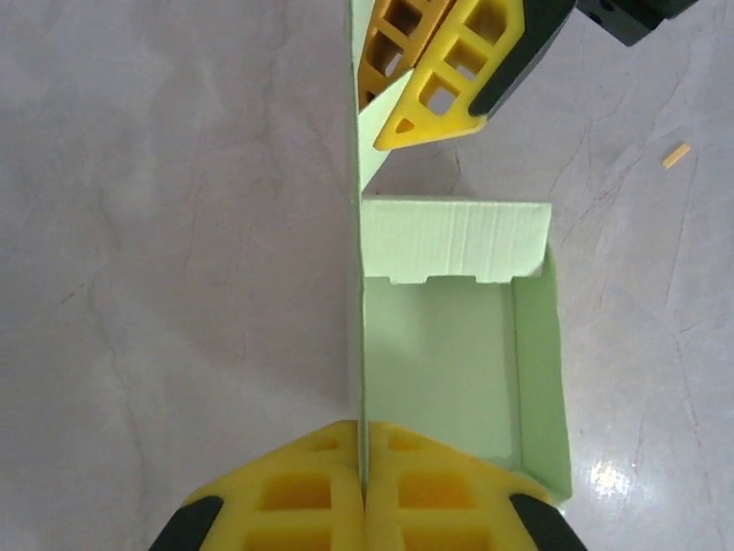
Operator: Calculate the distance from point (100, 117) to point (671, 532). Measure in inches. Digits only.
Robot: 16.8
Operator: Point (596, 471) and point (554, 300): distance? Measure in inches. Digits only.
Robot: 4.4
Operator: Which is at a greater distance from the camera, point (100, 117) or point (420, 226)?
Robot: point (100, 117)
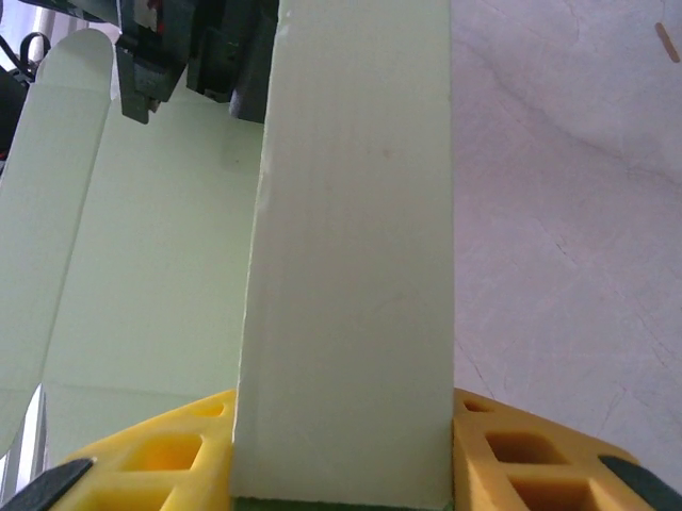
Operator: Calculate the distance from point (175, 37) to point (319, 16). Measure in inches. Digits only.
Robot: 2.9
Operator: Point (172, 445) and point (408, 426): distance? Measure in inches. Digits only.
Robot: 1.6
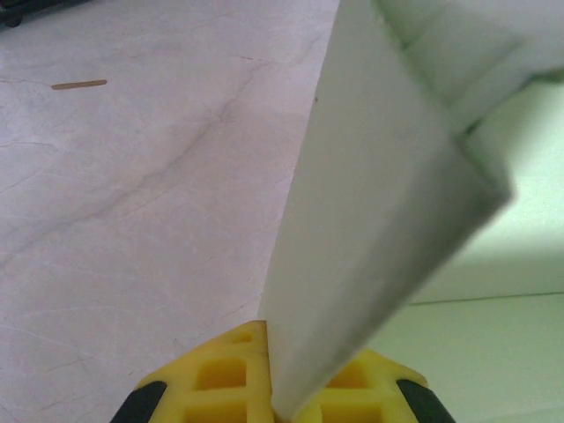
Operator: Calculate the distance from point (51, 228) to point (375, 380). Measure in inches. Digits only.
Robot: 8.6
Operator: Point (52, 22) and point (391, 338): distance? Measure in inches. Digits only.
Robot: 14.0
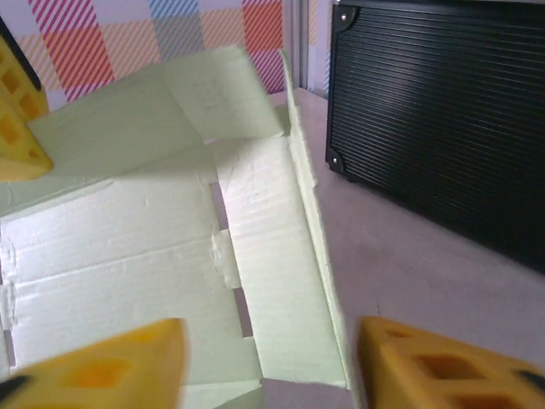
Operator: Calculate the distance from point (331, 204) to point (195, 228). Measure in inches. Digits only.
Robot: 11.1
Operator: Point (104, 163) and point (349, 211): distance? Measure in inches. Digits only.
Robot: 11.7
